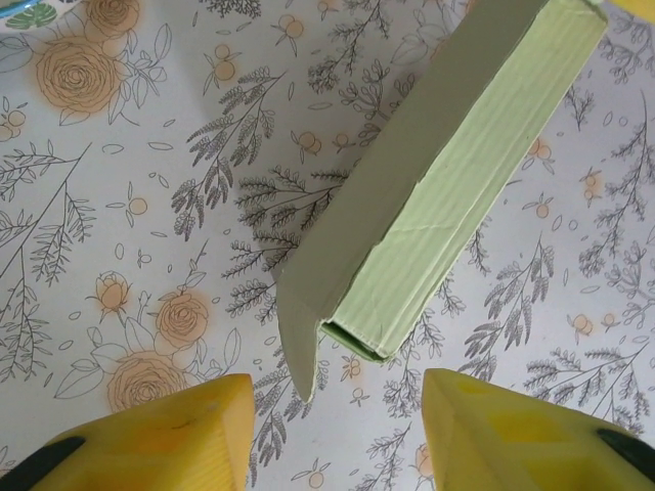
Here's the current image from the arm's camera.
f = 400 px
To reach the paper box @ (444, 193) from the image centre, should the gripper move towards or away from the image's right edge?
towards
Which side of the bowl @ (39, 15) do I nudge, left or right, so it ends up closer to the middle of the image?
left
